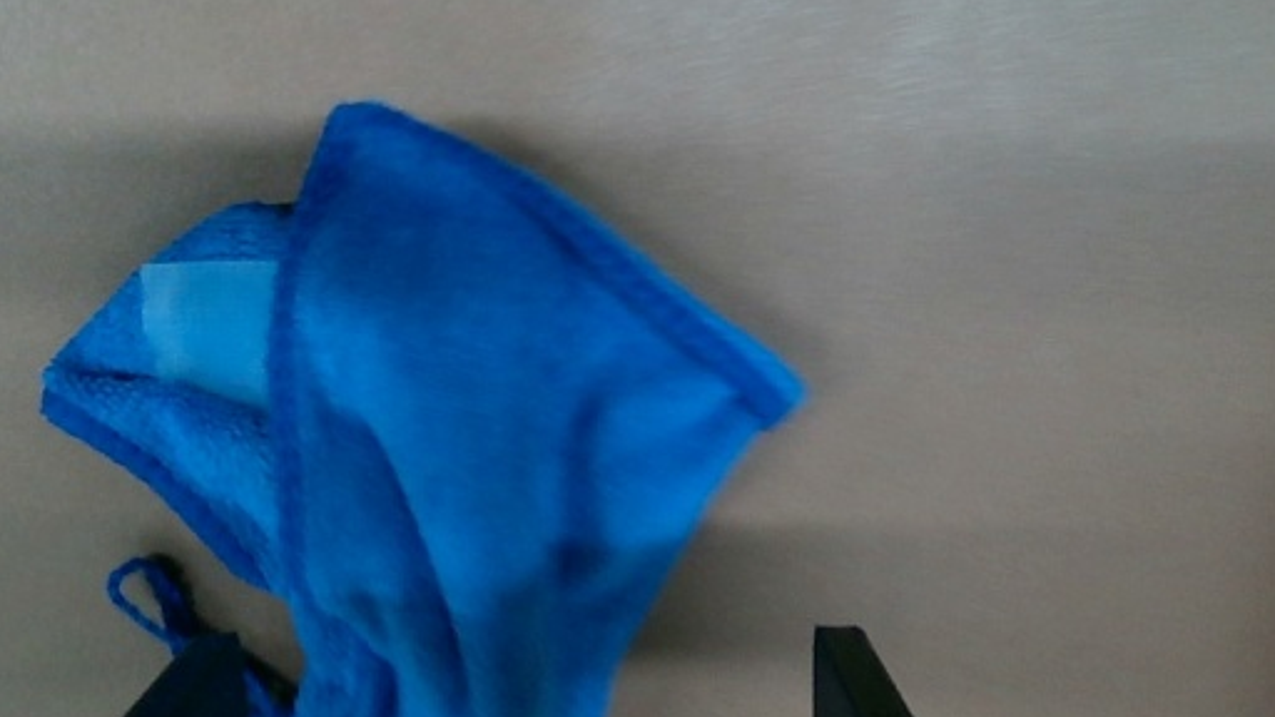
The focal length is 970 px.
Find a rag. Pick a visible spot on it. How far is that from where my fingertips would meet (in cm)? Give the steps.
Where the fingertips would meet: pixel (530, 648), depth ~ 16.4 cm
Rag: pixel (464, 444), depth ~ 15.6 cm
Ahead = object depth - fingertip depth = 15.6 - 16.4 = -0.8 cm
Right of the fingertips ~ -1.0 cm
Down from the fingertips ~ -3.6 cm
Distance = sqrt(ahead**2 + right**2 + down**2) = sqrt((-0.8)**2 + (-1.0)**2 + (-3.6)**2) = 3.8 cm
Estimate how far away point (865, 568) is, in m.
0.19
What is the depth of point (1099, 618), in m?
0.19
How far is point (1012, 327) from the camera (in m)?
0.18
